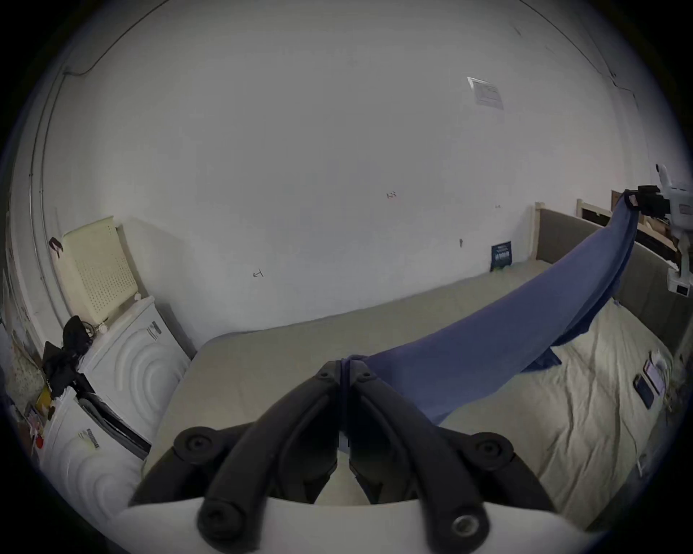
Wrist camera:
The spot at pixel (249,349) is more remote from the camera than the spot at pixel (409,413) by 74.1 cm.
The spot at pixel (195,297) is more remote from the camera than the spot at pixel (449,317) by 15.0 cm.
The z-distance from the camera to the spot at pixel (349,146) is 69.1 cm.
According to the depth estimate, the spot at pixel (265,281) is 88.0 cm from the camera.
